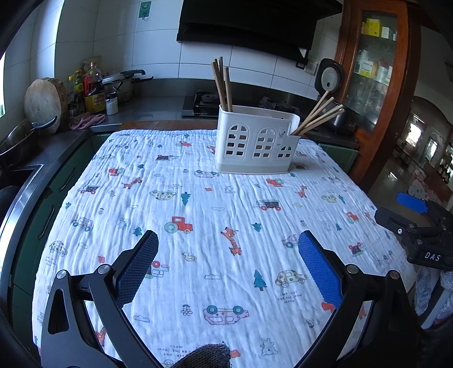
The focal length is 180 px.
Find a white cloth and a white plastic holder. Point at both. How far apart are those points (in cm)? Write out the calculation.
White cloth: at (198, 203), depth ≈ 31.0 cm
White plastic holder: at (255, 141), depth ≈ 35.5 cm
Offset in the image plane ≈ 16.5 cm
Depth offset = 35.5 - 31.0 = 4.5 cm
Straight-line distance = √(offset in the image plane² + depth offset²) = √(16.5² + 4.5²) = 17.1 cm
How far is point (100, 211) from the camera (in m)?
0.253
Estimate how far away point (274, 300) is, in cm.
19.0
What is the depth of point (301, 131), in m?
0.365
